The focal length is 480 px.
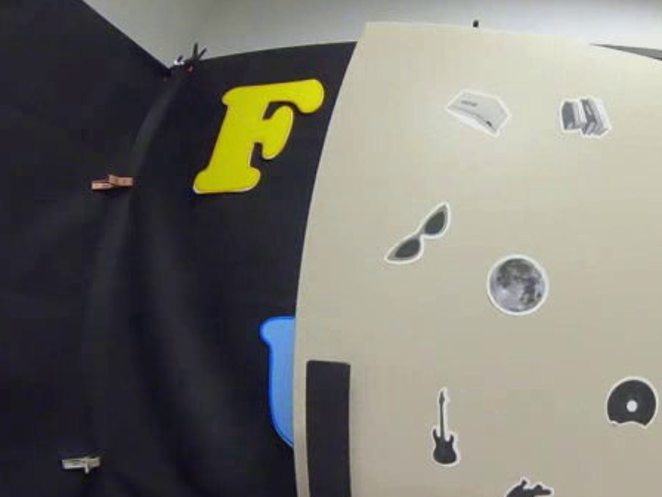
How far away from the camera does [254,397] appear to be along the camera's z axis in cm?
102.1

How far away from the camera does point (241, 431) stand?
3.277 feet

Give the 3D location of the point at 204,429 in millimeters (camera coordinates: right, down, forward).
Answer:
(-323, 426, 1016)

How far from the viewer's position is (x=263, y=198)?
1.172 meters

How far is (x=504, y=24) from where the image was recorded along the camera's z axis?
4.570 feet

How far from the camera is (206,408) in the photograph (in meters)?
1.031

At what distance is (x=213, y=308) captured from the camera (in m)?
1.118

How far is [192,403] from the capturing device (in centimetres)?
104.2

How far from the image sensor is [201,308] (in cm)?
113.1

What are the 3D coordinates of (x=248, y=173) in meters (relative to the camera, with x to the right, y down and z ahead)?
(-0.222, -0.214, 1.226)

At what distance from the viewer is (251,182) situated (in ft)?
3.983
